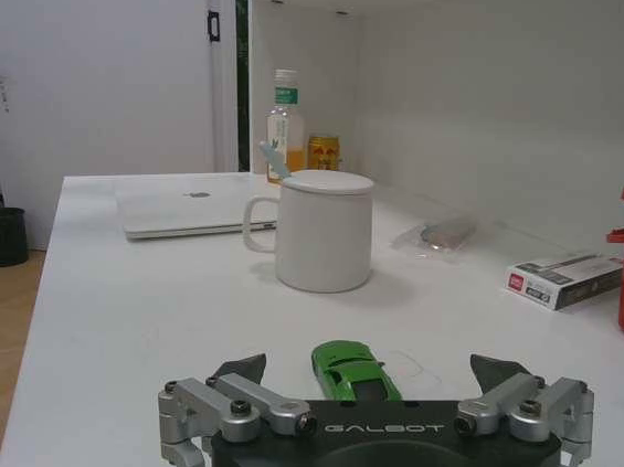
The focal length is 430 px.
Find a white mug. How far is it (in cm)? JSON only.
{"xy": [323, 231], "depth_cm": 36.9}
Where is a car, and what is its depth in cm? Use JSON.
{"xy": [356, 372], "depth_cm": 23.6}
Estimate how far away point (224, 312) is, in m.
0.342
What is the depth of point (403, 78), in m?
0.810
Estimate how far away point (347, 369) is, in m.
0.238
